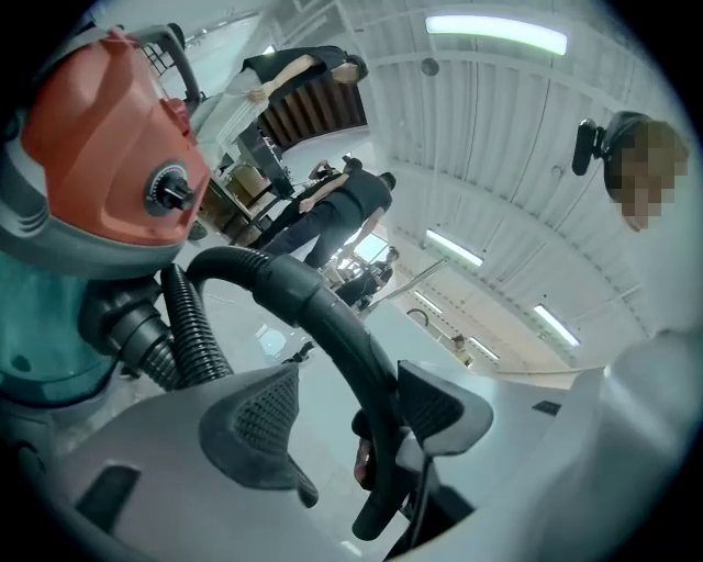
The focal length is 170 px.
Question: Am I right that the surface at (276, 231) is closer to the camera than the surface at (383, 192), or not?
Answer: No

Question: In this image, is the surface at (436, 231) over 8 m away from the camera?
Answer: No

Question: Give me the range from the camera to the surface at (408, 346). Give it in m. Reply in plain English.
Answer: Approximately 0.55 m.

Question: Identify whichever of the surface at (484, 308) and the surface at (252, 183) lies farther from the camera. Reply in plain English.
Answer: It's the surface at (484, 308).

Question: Work out how far the surface at (484, 308) is from the surface at (252, 183). Give it in m. Reply in plain English.
Answer: About 5.26 m, straight-line.

Question: From the camera, how far is the surface at (504, 305)? Give it in m. Reply in plain English.
Answer: 2.72 m, roughly.

